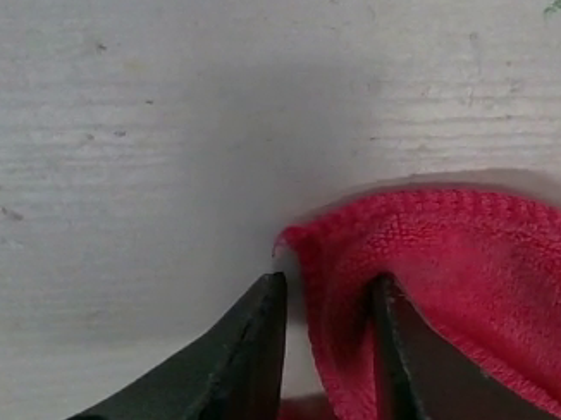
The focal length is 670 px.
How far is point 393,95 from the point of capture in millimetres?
134

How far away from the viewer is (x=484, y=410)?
7.5cm

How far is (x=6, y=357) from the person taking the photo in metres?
0.16

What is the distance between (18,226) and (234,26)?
0.202 feet

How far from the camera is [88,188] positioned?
5.59 inches

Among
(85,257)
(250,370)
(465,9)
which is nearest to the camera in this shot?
(250,370)

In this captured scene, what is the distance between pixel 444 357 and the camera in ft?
0.31

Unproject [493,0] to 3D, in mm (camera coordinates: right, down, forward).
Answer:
(42, -41, 125)

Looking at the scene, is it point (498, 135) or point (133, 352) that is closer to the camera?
point (498, 135)

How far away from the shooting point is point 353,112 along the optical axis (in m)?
0.14

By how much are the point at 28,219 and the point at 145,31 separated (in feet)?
0.15

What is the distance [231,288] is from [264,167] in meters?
0.03

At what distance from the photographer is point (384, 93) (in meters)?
0.13

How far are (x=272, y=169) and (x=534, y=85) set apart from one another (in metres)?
0.06

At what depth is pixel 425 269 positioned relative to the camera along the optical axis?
5.80 inches

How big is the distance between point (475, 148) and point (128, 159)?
7.2 cm

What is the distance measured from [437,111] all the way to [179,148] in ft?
0.17

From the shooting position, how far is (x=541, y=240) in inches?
5.51

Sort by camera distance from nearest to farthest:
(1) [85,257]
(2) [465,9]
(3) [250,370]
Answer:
1. (3) [250,370]
2. (2) [465,9]
3. (1) [85,257]

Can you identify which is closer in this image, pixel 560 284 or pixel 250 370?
pixel 250 370

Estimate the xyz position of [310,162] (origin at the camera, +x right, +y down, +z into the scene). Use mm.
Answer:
(7, -10, 140)

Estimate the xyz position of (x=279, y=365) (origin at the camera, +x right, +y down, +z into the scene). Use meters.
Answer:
(0.000, 0.031, 0.138)
